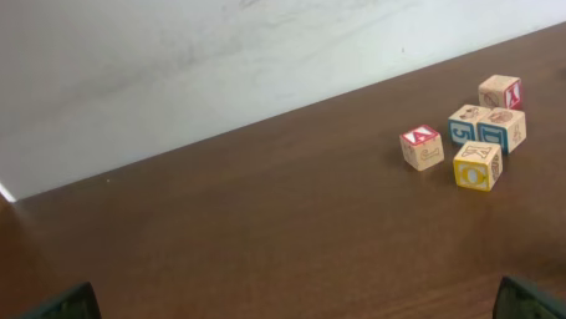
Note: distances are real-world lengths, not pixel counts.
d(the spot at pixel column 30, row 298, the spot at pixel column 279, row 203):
0.292 meters
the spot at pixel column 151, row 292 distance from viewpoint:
0.389 meters
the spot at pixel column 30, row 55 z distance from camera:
0.607 meters
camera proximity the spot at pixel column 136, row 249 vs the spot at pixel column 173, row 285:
the spot at pixel column 173, row 285
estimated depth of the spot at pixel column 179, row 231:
0.460 meters
